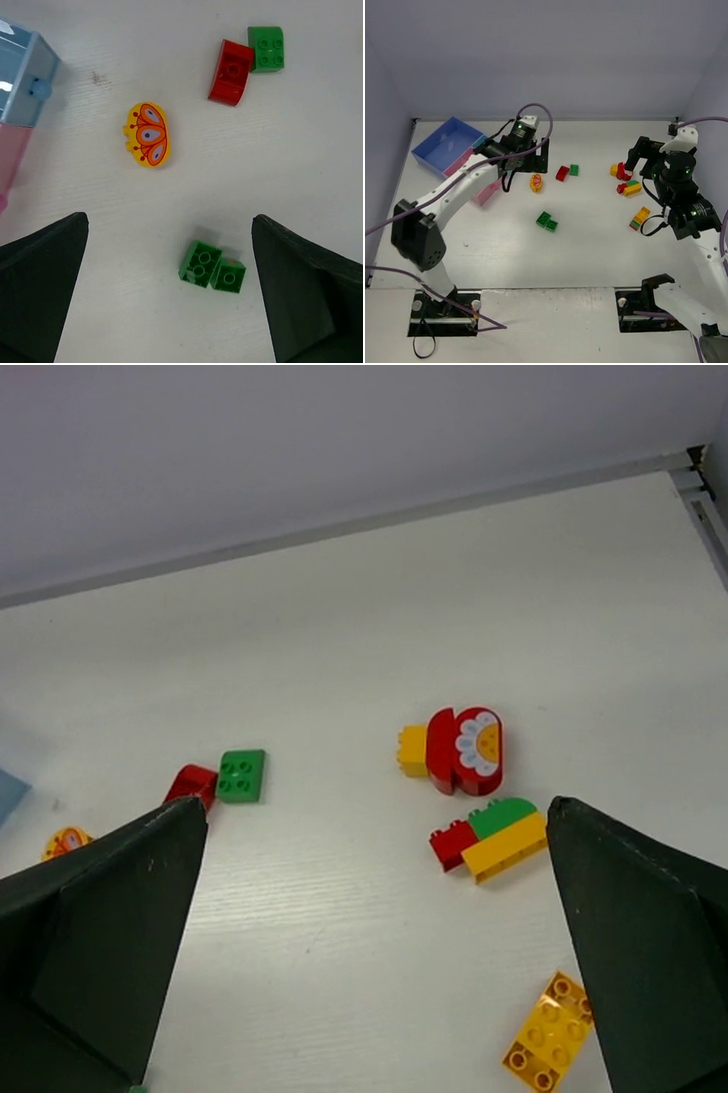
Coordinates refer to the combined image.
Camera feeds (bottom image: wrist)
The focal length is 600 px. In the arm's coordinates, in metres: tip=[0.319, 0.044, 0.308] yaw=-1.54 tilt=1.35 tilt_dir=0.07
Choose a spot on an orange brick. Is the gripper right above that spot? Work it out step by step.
Orange brick: at (547, 1032)
Spot straight below the gripper: (456, 960)
Offset right in the image ≈ 0.054 m
Offset up in the image ≈ -0.046 m
Image right, in the arm's axes = (cos(yaw), sin(yaw)) = (cos(-1.54), sin(-1.54)) = (0.031, -1.000)
Image up, in the arm's axes = (-sin(yaw), cos(yaw)) = (1.000, 0.031)
Move = offset right × image right + offset up × image up = 0.054 × (0.031, -1.000) + (-0.046) × (1.000, 0.031) = (-0.044, -0.055) m
Target = tip + move = (0.319, 0.044) + (-0.044, -0.055) = (0.275, -0.011) m
Length of the move = √((-0.044)² + (-0.055)²) = 0.070 m
Lined up (within 0.02 m)? 0.070 ≥ 0.02, so no
